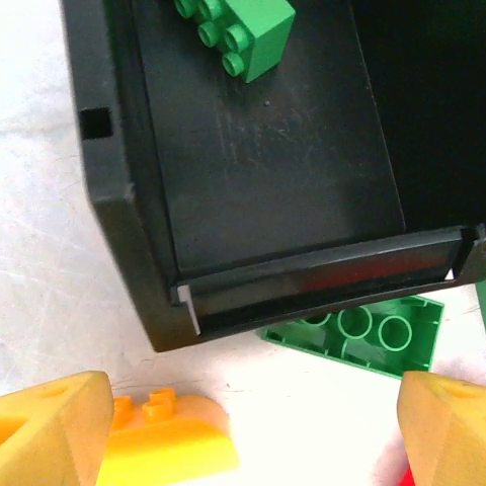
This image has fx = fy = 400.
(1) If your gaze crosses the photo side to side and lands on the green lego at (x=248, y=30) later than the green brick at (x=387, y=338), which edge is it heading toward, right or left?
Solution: Left
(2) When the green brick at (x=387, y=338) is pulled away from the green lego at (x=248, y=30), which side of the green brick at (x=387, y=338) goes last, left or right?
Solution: Left
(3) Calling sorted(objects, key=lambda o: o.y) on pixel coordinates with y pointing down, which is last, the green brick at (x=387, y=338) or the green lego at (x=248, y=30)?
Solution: The green brick
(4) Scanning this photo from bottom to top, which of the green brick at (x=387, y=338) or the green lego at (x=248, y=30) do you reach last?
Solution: The green lego
